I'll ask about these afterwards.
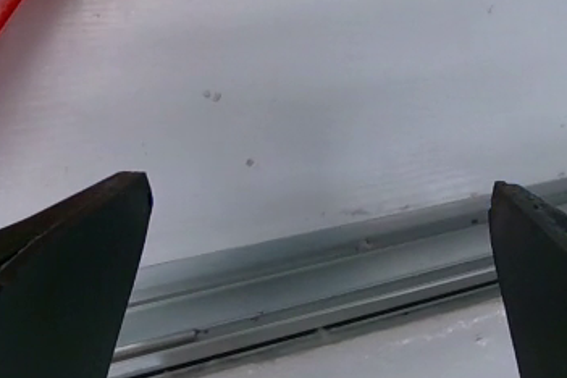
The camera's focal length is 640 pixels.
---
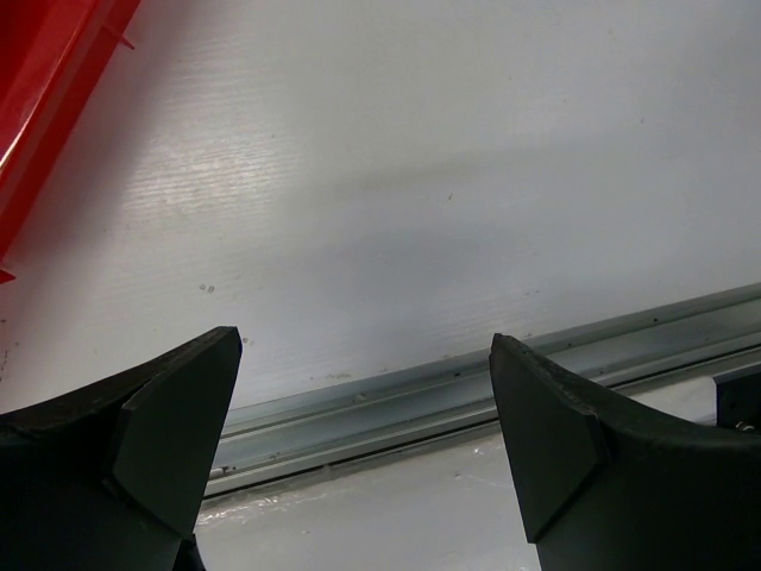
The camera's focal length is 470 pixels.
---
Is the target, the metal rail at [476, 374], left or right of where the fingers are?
Right.
